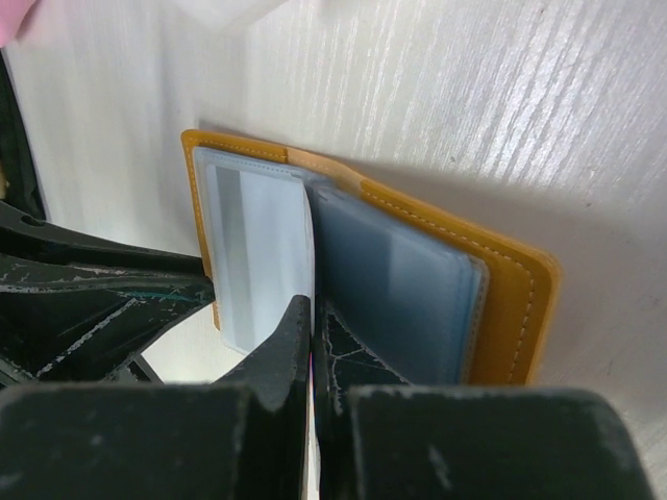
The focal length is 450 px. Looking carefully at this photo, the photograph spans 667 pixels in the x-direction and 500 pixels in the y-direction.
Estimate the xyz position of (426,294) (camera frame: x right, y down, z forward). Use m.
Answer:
(0.024, 0.012, 0.119)

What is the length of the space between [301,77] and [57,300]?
129mm

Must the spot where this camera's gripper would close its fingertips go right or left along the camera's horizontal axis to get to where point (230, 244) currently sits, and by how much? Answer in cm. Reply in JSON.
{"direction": "left", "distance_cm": 3.5}

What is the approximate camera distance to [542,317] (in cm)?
10.4

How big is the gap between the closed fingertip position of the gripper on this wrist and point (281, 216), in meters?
0.032

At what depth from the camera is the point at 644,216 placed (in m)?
0.088

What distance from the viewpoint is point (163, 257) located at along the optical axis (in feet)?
0.679

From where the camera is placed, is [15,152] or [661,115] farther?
[15,152]

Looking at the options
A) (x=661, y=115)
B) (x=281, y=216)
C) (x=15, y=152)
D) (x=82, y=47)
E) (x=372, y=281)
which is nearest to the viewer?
(x=661, y=115)

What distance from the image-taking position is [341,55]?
0.413 feet

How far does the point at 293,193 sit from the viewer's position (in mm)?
149

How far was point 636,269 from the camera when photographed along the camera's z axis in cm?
9.2

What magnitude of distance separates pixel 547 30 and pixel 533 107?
1.5 cm

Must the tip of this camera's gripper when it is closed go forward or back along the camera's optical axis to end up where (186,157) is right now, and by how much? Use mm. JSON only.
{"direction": "forward", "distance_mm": 38}

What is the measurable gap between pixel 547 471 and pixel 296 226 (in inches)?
5.04

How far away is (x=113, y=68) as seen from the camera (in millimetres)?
228

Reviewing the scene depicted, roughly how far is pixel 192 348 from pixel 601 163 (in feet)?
0.795

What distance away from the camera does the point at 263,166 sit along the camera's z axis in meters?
0.155

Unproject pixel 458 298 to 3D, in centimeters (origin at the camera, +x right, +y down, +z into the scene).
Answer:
(3.1, 1.2, 11.2)

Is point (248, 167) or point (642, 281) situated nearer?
point (642, 281)

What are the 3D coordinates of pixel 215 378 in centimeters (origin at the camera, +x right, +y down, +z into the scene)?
(-7.0, 7.6, 26.4)

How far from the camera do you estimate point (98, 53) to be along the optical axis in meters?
0.234

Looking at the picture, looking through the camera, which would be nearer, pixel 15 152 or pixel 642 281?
pixel 642 281

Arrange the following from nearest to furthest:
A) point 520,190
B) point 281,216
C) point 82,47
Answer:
point 520,190
point 281,216
point 82,47

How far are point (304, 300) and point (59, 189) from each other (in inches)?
13.04

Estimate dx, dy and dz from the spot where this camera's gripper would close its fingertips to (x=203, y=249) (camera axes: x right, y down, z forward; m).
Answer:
(-0.051, -0.018, 0.049)

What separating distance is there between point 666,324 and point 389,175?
0.072m
